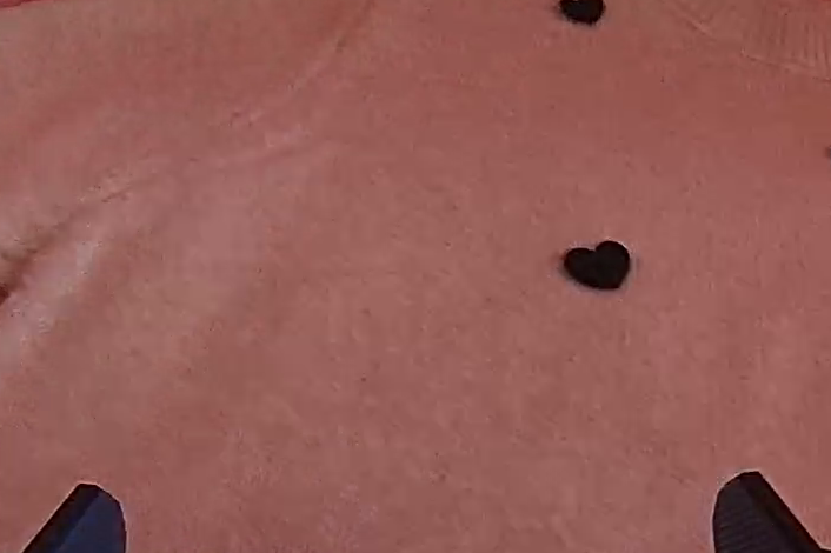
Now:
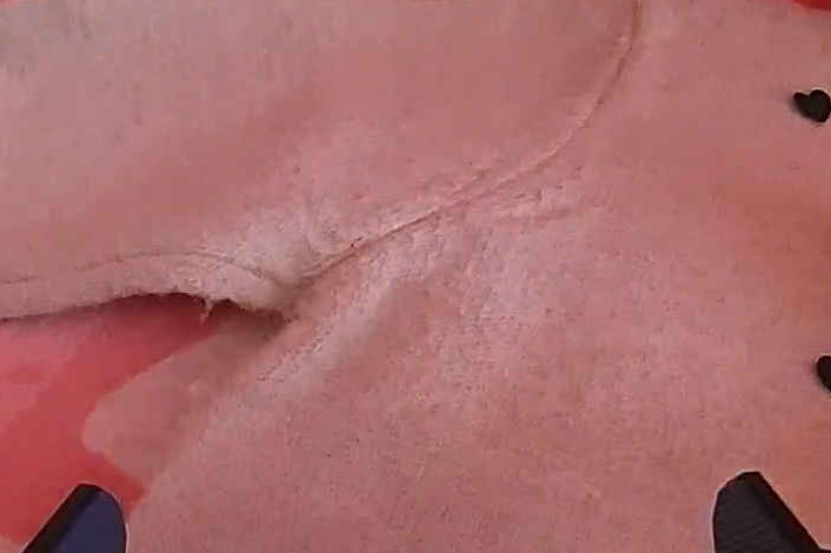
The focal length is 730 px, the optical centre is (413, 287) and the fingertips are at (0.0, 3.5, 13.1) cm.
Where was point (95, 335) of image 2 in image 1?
out of view
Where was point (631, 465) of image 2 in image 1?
[332, 384]
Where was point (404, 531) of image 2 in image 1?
[106, 471]
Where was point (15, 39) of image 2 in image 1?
out of view
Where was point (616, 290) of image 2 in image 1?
[336, 217]
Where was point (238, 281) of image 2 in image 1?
out of view
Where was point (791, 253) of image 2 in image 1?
[550, 155]
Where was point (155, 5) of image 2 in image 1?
out of view
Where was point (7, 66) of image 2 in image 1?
out of view
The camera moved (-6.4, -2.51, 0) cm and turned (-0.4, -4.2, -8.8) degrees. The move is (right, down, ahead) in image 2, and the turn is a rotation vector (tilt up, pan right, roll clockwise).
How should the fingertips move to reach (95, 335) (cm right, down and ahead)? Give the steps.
Same point in image 1: out of view, so can't triangulate
Depth by eye ~ 20.5 cm
Right of the camera ~ -9.6 cm
Down from the camera ~ 1.5 cm
From the fingertips = (right, down, depth) - fingertips = (-9.6, 1.5, 20.5) - (0.0, 3.5, 13.1) = (-9.6, -2.0, 7.4) cm
Between the fingers? no
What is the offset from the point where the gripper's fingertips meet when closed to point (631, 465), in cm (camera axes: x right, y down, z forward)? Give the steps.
Same point in image 1: (332, 384)
Lens distortion: small
With the camera's turn undone = (332, 384) rotated by (0.4, 4.2, 8.8) degrees = (372, 369)
Parallax in x = 372 - 631 = -259 px
Pixels from centre = 372 - 413 = -41 px
Depth = (focal length * move right - pixels from centre * move ahead) / parallax = (730 * (-6.4) - (-41) * 0) / (-259) = (-4672 - 0) / (-259) = -4672 / (-259) = 18.0 cm
Right of the camera ~ 5.7 cm
Down from the camera ~ 4.6 cm
From the fingertips = (right, down, depth) - fingertips = (5.7, 4.6, 18.0) - (0.0, 3.5, 13.1) = (5.7, 1.1, 4.9) cm
Between the fingers? no
